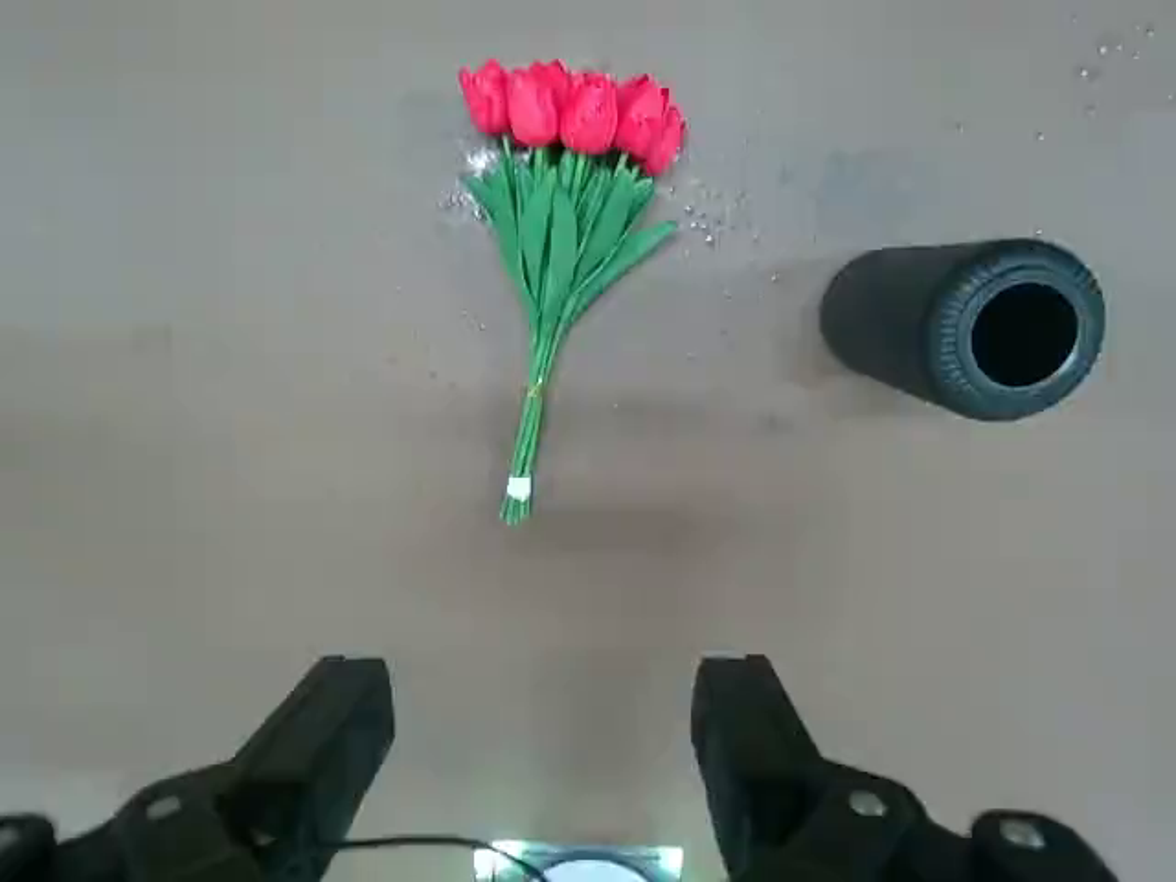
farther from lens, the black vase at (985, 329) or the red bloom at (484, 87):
the red bloom
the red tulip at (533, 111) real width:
3.3 cm
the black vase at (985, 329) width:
9.0 cm
